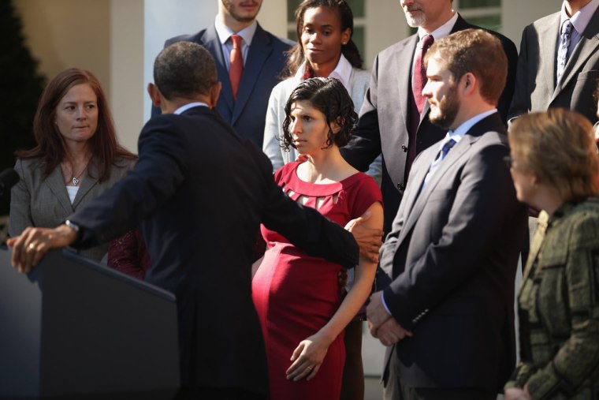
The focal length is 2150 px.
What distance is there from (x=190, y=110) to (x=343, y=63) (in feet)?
10.8

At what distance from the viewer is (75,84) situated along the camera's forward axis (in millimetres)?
9359

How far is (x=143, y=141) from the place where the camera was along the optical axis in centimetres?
602

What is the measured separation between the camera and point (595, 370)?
205 inches

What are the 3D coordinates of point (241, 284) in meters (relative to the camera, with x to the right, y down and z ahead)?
(-0.17, 0.24, 6.22)

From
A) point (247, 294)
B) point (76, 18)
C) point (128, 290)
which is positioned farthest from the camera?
point (76, 18)

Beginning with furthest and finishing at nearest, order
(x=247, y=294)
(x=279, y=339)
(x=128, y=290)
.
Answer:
(x=279, y=339)
(x=247, y=294)
(x=128, y=290)

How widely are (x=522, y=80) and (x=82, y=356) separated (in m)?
3.94

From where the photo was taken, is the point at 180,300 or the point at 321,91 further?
the point at 321,91

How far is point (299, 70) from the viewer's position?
9.53 meters

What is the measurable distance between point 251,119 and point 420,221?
11.0ft

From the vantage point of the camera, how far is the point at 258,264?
807 cm

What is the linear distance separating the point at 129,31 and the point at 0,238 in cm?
181

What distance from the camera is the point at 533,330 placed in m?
5.39

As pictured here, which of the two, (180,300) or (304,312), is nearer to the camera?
(180,300)

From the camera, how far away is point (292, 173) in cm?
820

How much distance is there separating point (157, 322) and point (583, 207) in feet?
3.64

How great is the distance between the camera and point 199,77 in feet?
21.0

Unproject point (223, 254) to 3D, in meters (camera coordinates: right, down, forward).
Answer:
(-0.22, 0.15, 6.12)

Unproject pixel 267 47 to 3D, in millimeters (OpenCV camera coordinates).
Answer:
(-153, -731, 10336)

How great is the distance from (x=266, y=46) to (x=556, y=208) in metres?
5.07

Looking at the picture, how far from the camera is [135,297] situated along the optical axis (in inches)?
210

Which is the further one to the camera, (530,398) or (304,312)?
(304,312)
